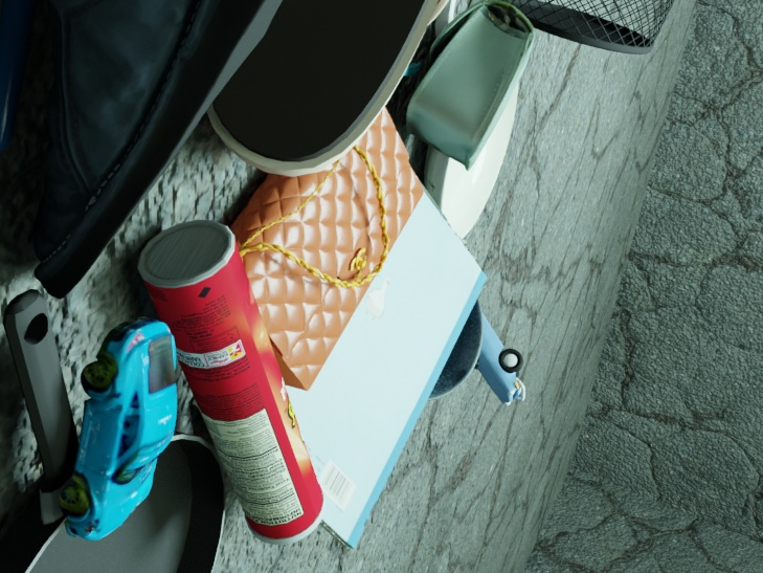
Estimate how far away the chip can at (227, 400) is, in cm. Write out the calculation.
Edge pixels: (176, 224), (290, 540)
Physical size parallel to the image plane ≈ 18.9 cm
Size in pixels = sqrt((290 - 176)^2 + (540 - 224)^2) = 336 px
Focal length ≈ 960 px
Depth = focal length * physical size / size in pixels = 960 * 18.9 / 336 = 54.0 cm
